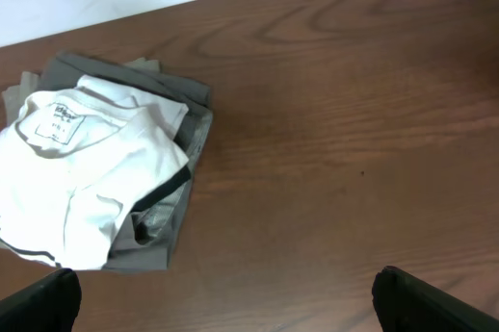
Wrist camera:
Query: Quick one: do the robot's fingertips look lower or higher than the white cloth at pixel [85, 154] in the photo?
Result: Lower
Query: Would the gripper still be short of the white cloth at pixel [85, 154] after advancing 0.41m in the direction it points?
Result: No
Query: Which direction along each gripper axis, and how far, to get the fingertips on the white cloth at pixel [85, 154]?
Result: Left by 0.147m, down by 0.052m, forward by 0.226m
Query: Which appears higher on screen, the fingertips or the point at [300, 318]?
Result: The fingertips
